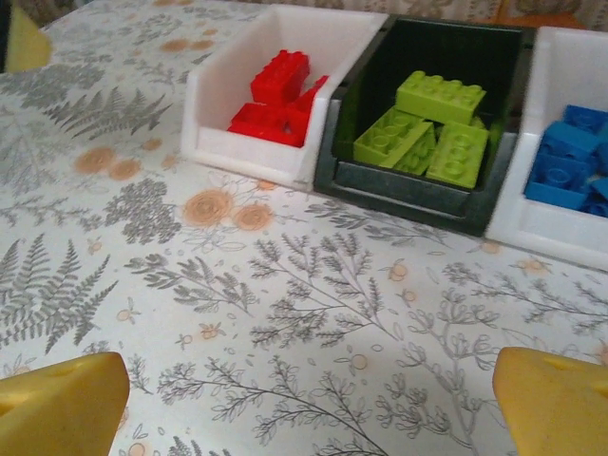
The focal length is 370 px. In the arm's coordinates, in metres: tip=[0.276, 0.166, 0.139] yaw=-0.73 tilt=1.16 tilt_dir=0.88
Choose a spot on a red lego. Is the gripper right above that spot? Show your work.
Red lego: pixel (277, 85)
Spot straight below the gripper: below the image
Error right in the image ≈ -0.032 m
Error up in the image ≈ 0.280 m
Image right, in the arm's axes = (cos(yaw), sin(yaw)) = (cos(-0.73), sin(-0.73)) = (0.745, -0.667)
Image up, in the arm's axes = (-sin(yaw), cos(yaw)) = (0.667, 0.745)
Move = error right · image right + error up · image up = -0.032 · (0.745, -0.667) + 0.280 · (0.667, 0.745) = (0.163, 0.230) m
Target = tip + move = (0.276, 0.166) + (0.163, 0.230) = (0.439, 0.396) m
Distance to move = √(0.163² + 0.230²) = 0.282 m
Lined up (within 0.02 m)? 0.282 ≥ 0.02, so no
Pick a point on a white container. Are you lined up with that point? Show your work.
White container: pixel (334, 37)
Spot straight below the gripper: below the image
Error right in the image ≈ 0.024 m
Error up in the image ≈ 0.335 m
Image right, in the arm's axes = (cos(yaw), sin(yaw)) = (cos(-0.73), sin(-0.73)) = (0.745, -0.667)
Image up, in the arm's axes = (-sin(yaw), cos(yaw)) = (0.667, 0.745)
Move = error right · image right + error up · image up = 0.024 · (0.745, -0.667) + 0.335 · (0.667, 0.745) = (0.241, 0.234) m
Target = tip + move = (0.276, 0.166) + (0.241, 0.234) = (0.517, 0.400) m
Distance to move = √(0.241² + 0.234²) = 0.336 m
Lined up (within 0.02 m)? 0.336 ≥ 0.02, so no
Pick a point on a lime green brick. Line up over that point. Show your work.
Lime green brick: pixel (429, 97)
Spot straight below the gripper: below the image
Error right in the image ≈ 0.094 m
Error up in the image ≈ 0.240 m
Image right, in the arm's axes = (cos(yaw), sin(yaw)) = (cos(-0.73), sin(-0.73)) = (0.745, -0.667)
Image up, in the arm's axes = (-sin(yaw), cos(yaw)) = (0.667, 0.745)
Move = error right · image right + error up · image up = 0.094 · (0.745, -0.667) + 0.240 · (0.667, 0.745) = (0.230, 0.116) m
Target = tip + move = (0.276, 0.166) + (0.230, 0.116) = (0.506, 0.282) m
Distance to move = √(0.230² + 0.116²) = 0.258 m
Lined up to begin with (within 0.02 m)? 0.258 ≥ 0.02, so no
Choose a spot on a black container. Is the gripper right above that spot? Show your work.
Black container: pixel (488, 56)
Spot straight below the gripper: below the image
Error right in the image ≈ 0.147 m
Error up in the image ≈ 0.270 m
Image right, in the arm's axes = (cos(yaw), sin(yaw)) = (cos(-0.73), sin(-0.73)) = (0.745, -0.667)
Image up, in the arm's axes = (-sin(yaw), cos(yaw)) = (0.667, 0.745)
Move = error right · image right + error up · image up = 0.147 · (0.745, -0.667) + 0.270 · (0.667, 0.745) = (0.290, 0.103) m
Target = tip + move = (0.276, 0.166) + (0.290, 0.103) = (0.566, 0.269) m
Distance to move = √(0.290² + 0.103²) = 0.308 m
Lined up (within 0.02 m)? 0.308 ≥ 0.02, so no
